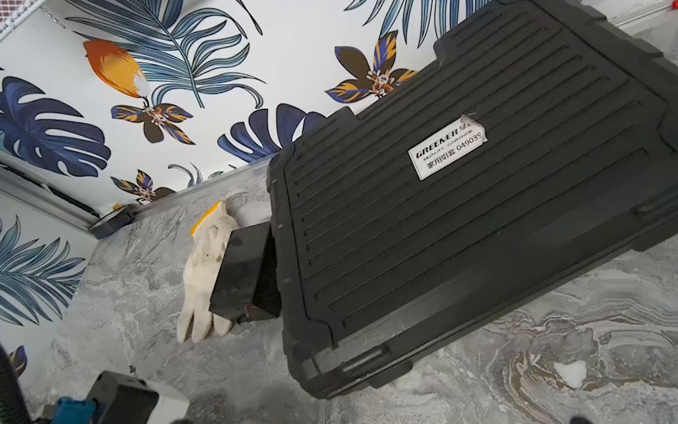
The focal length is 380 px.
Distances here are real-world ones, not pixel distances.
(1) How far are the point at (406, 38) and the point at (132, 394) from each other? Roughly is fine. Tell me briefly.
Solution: Around 43 cm, point to point.
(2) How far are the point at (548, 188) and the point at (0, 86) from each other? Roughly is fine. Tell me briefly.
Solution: Around 76 cm, point to point.
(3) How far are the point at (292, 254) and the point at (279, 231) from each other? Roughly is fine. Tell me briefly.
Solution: Around 4 cm, point to point.
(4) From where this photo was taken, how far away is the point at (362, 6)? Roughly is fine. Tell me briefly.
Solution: Estimated at 45 cm.
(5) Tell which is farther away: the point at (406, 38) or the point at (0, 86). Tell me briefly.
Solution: Probably the point at (0, 86).
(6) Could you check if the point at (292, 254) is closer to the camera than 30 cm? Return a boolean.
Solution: False
